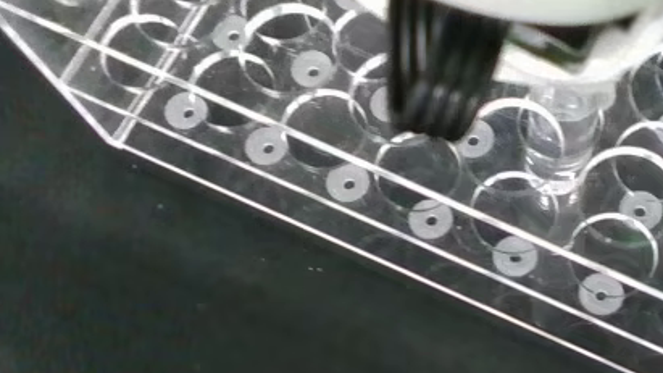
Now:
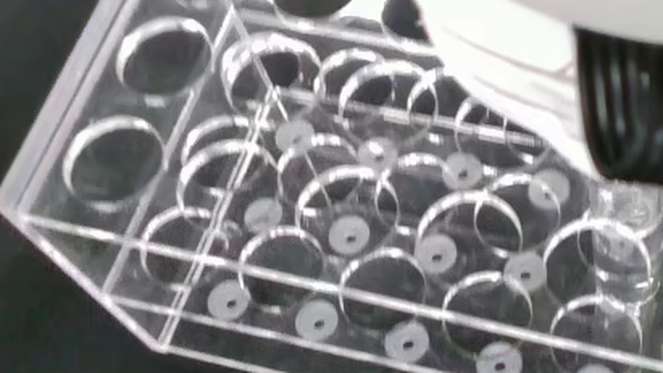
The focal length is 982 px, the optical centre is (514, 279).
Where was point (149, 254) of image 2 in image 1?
[107, 55]
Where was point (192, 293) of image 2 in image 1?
[153, 96]
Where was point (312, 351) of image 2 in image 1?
[257, 175]
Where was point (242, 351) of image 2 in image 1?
[191, 163]
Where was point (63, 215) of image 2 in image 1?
[24, 3]
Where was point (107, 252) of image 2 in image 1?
[67, 46]
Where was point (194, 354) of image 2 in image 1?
[147, 156]
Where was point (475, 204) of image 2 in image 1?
hidden
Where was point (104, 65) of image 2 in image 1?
out of view
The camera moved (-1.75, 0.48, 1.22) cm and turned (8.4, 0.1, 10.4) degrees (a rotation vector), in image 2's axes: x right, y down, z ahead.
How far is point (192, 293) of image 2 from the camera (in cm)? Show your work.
Match in image 1: (153, 96)
Lens distortion: small
Corrected for the turn = (153, 96) rotated by (-8.4, -0.1, -10.4) degrees = (141, 308)
Shift in x = 141 - 192 = -51 px
Pixels from centre = 141 - 514 = -373 px
Depth = (focal length × move right - pixels from centre × move ahead) / shift = (982 × (-1.75) - (-373) × 1.22) / (-51) = (-1718.5 - (-455.06)) / (-51) = -1263.44 / (-51) = 24.8 cm
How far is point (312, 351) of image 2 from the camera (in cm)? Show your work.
Match in image 1: (257, 175)
Lens distortion: small
Corrected for the turn = (257, 175) rotated by (-8.4, -0.1, -10.4) degrees = (254, 367)
Shift in x = 254 - 312 = -58 px
Pixels from centre = 254 - 514 = -260 px
Depth = (focal length × move right - pixels from centre × move ahead) / shift = (982 × (-1.75) - (-260) × 1.22) / (-58) = (-1718.5 - (-317.2)) / (-58) = -1401.3 / (-58) = 24.2 cm
